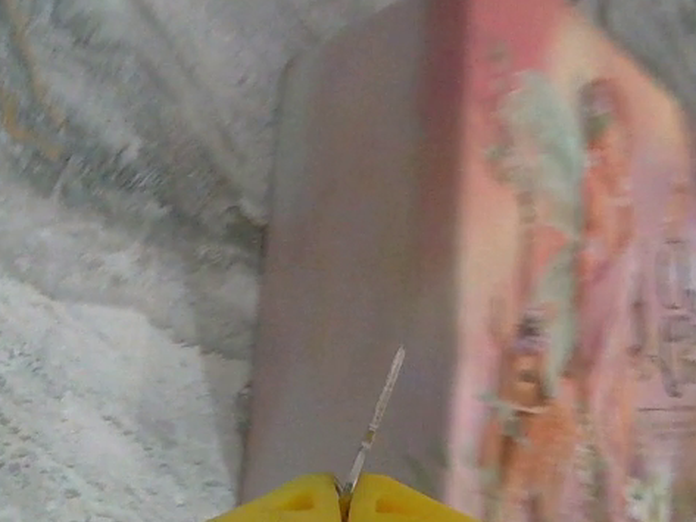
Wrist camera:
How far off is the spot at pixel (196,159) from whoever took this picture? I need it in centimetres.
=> About 18.6 centimetres
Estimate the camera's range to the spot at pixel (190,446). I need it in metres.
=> About 0.177 metres
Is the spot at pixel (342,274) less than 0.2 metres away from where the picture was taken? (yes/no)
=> Yes
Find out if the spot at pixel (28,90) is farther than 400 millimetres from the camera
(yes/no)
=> No
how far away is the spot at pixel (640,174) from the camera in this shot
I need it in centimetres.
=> About 20.4 centimetres
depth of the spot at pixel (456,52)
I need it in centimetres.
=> About 14.5 centimetres
